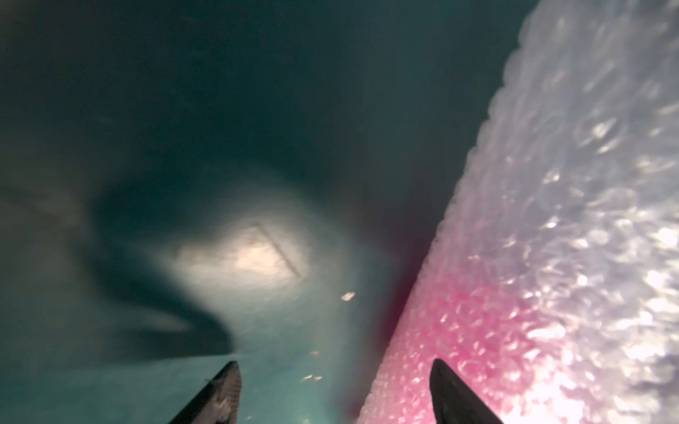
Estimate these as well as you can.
the spot at pixel <275, 402> vs the spot at pixel <286, 132> farther: the spot at pixel <275, 402>
farther of the spot at pixel <331, 208> and the spot at pixel <319, 83>: the spot at pixel <331, 208>
distant one of the spot at pixel <207, 250>, the spot at pixel <362, 340>: the spot at pixel <362, 340>
the spot at pixel <169, 264> depth: 68 mm
straight-line distance the spot at pixel <319, 83> to the spot at pixel <286, 132>: 15 mm
